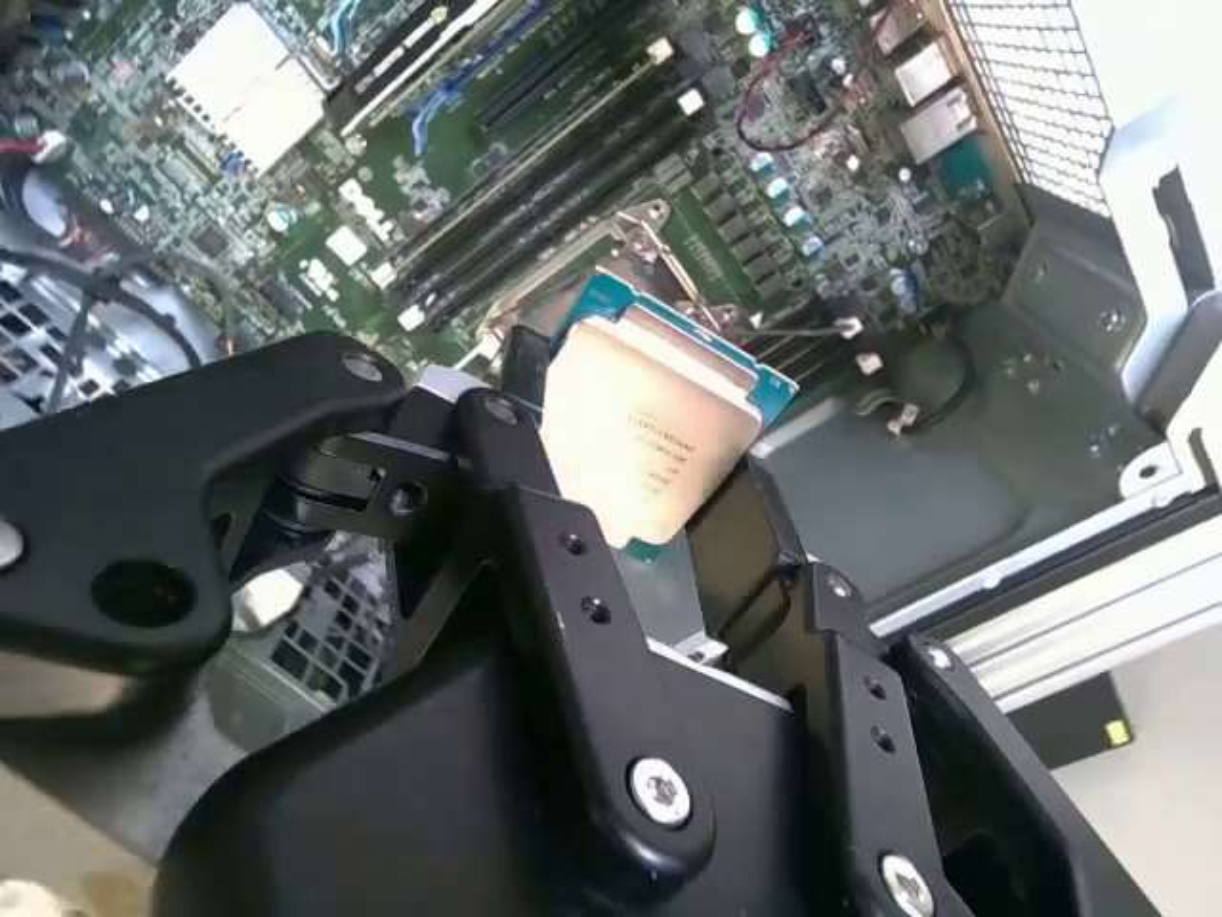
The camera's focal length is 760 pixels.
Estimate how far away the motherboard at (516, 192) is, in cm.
31.0
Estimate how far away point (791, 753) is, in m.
0.09
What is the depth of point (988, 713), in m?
0.10
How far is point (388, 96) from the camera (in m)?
0.23
